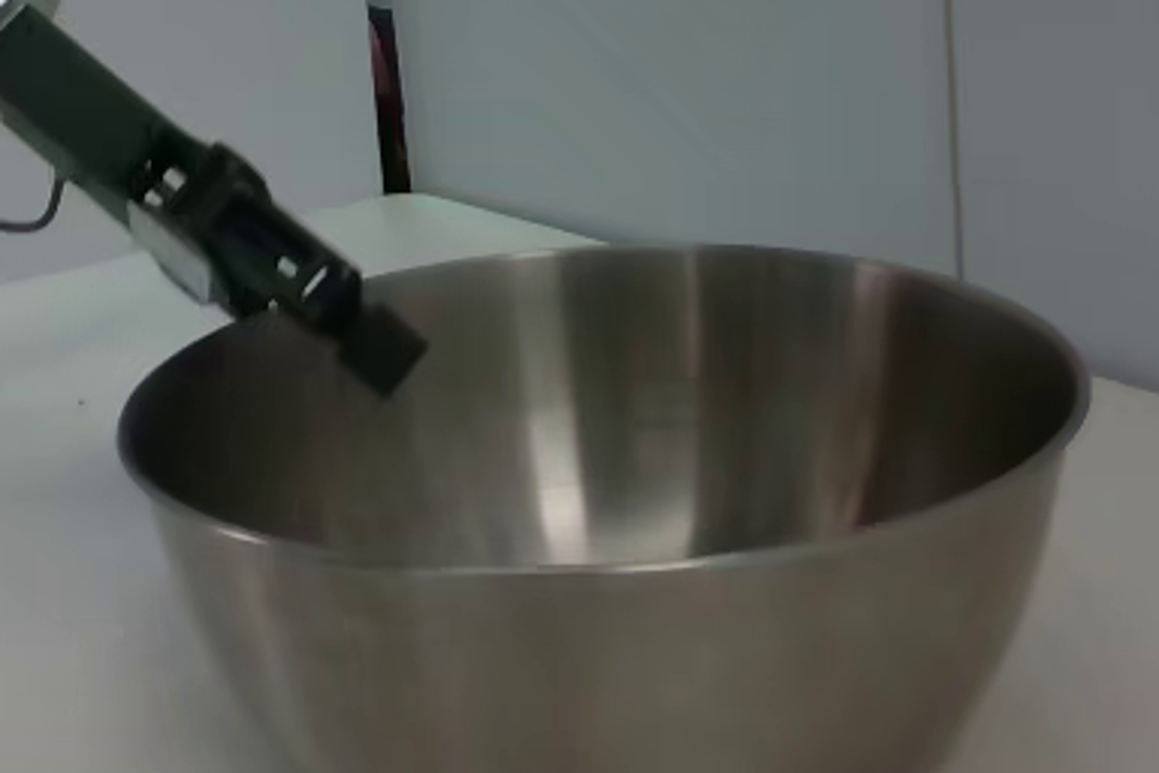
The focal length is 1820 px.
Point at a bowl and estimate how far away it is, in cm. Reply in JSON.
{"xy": [662, 575], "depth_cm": 33.0}
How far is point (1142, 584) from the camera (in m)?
0.495
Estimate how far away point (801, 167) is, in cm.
76.2
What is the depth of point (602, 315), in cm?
53.8
